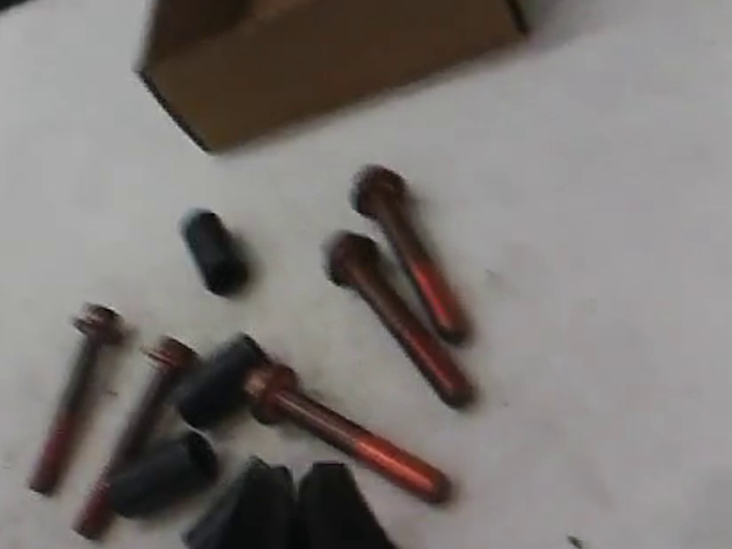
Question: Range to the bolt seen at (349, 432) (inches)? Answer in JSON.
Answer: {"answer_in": 10.3}

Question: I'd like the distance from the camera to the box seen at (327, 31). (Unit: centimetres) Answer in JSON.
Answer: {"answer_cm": 33.2}

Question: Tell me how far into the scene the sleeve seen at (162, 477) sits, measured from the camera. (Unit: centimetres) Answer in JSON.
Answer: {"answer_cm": 27.5}

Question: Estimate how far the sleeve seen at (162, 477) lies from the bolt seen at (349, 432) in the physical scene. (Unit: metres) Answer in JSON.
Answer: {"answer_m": 0.065}

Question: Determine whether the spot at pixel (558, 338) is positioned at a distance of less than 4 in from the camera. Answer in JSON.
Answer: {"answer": false}

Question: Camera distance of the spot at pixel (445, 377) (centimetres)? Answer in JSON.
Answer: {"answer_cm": 26.0}

